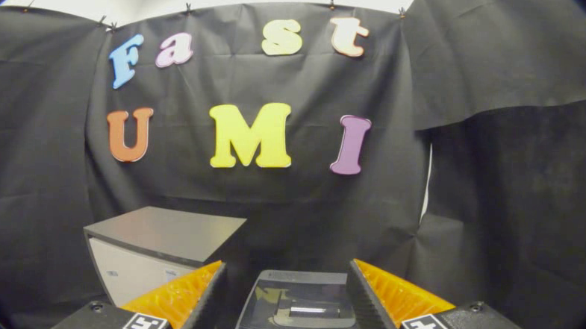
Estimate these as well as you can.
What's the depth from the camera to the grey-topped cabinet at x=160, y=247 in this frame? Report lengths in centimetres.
44.5 centimetres
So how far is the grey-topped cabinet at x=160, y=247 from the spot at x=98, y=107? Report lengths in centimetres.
113.5 centimetres
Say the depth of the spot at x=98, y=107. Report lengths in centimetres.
98.2 centimetres
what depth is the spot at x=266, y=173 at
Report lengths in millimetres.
1037 millimetres
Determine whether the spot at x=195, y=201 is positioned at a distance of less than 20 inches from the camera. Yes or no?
no
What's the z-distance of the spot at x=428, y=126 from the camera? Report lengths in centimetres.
84.7 centimetres
